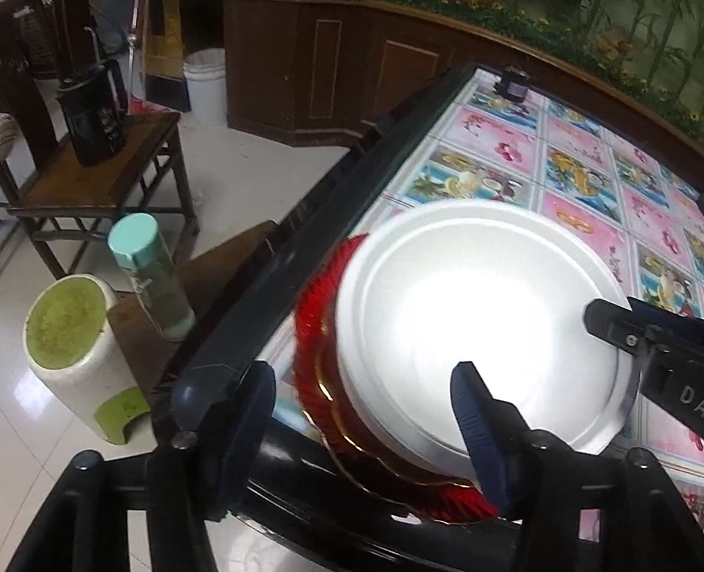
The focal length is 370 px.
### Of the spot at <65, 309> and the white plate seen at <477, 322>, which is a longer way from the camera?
the spot at <65, 309>

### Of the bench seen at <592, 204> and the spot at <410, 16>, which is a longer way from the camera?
the spot at <410, 16>

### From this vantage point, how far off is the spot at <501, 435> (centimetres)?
around 7.8 centimetres

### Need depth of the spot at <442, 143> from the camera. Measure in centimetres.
around 41.6 centimetres

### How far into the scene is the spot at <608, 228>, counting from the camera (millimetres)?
around 364 millimetres

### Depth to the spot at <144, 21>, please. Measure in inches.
around 53.0 inches

